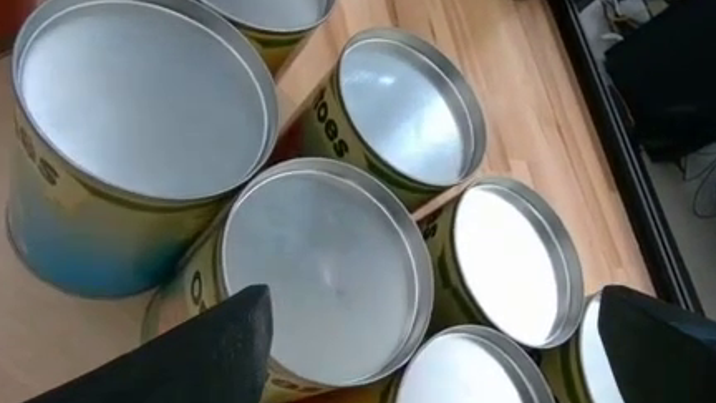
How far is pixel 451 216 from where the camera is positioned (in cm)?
19.6

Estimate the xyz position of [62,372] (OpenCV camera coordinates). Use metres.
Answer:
(-0.107, 0.062, 0.200)

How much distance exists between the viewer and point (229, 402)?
85mm

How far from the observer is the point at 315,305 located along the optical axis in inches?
5.96

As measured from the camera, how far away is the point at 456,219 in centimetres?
19.5

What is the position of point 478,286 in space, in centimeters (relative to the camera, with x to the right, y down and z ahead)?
(4.2, 3.0, 18.6)

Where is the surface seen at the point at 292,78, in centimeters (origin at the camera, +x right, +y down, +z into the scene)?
(-4.3, -8.2, 36.6)

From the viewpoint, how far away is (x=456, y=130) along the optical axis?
21.6 cm

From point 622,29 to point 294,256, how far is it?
3145 millimetres

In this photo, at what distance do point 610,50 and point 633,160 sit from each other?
2303 millimetres

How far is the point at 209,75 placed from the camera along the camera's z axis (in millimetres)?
167

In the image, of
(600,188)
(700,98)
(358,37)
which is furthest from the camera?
(700,98)

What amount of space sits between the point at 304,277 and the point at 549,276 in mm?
109

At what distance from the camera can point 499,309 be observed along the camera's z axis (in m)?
0.187

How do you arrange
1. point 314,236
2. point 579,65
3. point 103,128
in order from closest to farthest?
1. point 103,128
2. point 314,236
3. point 579,65

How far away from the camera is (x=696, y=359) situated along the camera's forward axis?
0.244 feet

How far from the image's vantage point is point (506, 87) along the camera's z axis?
50.0 centimetres

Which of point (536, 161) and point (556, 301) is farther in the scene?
point (536, 161)

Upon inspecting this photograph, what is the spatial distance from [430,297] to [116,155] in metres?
0.098

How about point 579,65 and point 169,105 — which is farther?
point 579,65

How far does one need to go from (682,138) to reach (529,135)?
2.305 m

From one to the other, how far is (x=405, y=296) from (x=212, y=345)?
0.097m

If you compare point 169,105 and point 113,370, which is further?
point 169,105
